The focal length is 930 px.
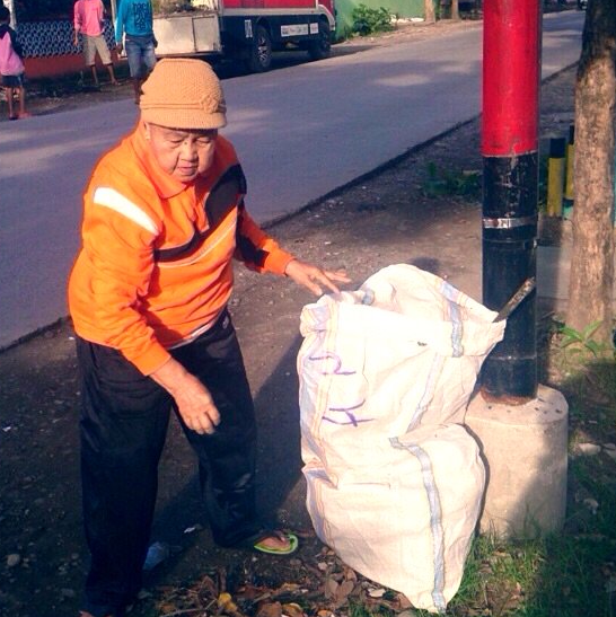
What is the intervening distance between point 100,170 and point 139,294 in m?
0.34

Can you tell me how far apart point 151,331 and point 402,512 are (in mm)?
915

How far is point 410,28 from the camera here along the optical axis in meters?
31.6

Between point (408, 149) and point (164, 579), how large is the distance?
6924mm

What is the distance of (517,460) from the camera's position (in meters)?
2.96

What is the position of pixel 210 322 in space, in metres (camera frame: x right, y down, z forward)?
(-0.30, 0.04, 2.80)

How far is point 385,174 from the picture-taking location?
8500 mm

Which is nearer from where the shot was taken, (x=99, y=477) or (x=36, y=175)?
(x=99, y=477)

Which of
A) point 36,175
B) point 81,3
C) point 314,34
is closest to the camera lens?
point 36,175

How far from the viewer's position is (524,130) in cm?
284

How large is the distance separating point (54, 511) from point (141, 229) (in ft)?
5.01

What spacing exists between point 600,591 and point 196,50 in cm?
1668

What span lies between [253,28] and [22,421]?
1616cm

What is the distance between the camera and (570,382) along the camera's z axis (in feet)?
13.6

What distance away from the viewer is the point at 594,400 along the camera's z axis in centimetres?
403

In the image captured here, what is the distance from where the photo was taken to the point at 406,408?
2662mm

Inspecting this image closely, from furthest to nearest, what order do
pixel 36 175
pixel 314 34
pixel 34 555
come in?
pixel 314 34 > pixel 36 175 > pixel 34 555

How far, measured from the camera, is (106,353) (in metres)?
2.57

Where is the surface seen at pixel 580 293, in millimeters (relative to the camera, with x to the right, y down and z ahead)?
(1266, -68, 4342)

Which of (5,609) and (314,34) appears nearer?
(5,609)

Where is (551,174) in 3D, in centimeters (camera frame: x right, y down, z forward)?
(171, -95, 657)

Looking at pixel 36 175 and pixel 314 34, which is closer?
pixel 36 175

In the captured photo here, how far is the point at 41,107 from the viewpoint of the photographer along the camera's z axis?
15528 mm
